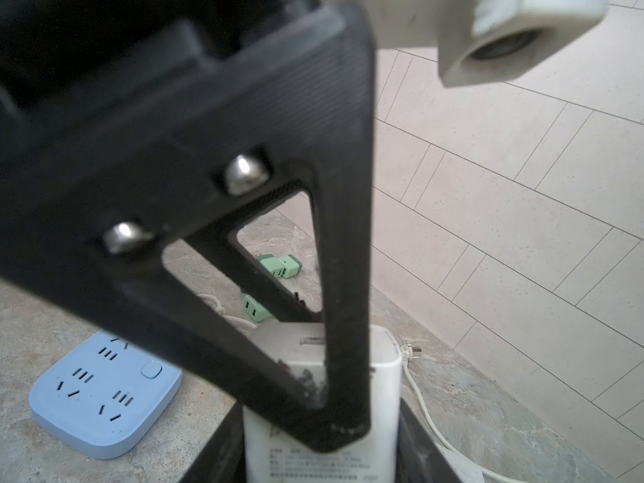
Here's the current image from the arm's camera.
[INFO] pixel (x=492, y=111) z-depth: 21 inches.
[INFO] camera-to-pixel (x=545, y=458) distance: 17 inches.
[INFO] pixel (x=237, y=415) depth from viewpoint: 3 inches.
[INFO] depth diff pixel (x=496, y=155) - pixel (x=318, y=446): 18 inches.
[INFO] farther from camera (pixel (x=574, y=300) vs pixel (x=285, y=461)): Pixel (x=574, y=300).
